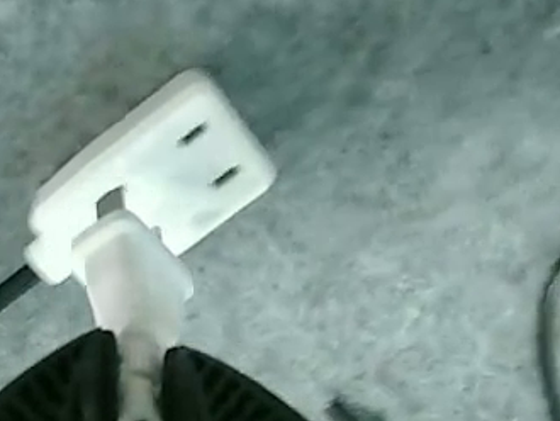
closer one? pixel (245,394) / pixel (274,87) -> pixel (245,394)
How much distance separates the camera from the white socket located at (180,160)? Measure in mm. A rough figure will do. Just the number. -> 161
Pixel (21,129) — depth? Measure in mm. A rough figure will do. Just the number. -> 168
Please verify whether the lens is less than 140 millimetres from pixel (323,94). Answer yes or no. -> No
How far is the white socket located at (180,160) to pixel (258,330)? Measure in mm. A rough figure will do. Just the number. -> 61
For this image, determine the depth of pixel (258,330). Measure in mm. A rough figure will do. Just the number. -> 202
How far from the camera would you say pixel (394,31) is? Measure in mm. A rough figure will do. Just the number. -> 181
